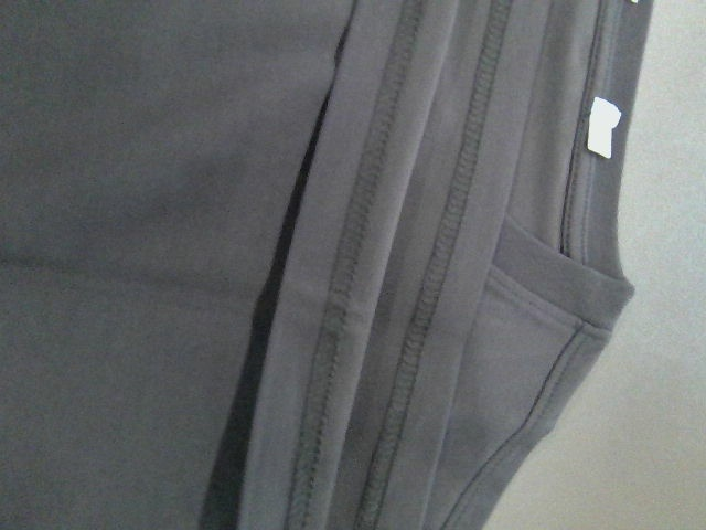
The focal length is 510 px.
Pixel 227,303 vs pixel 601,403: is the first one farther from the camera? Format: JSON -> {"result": false}
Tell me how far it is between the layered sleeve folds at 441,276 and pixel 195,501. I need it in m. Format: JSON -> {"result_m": 0.099}
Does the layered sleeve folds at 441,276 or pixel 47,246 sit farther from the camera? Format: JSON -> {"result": "layered sleeve folds at 441,276"}
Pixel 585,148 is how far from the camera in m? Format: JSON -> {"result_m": 0.182}
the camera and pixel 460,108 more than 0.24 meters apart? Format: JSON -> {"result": false}
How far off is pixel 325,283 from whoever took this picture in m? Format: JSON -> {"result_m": 0.154}
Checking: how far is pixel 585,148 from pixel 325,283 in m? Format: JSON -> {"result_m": 0.106}
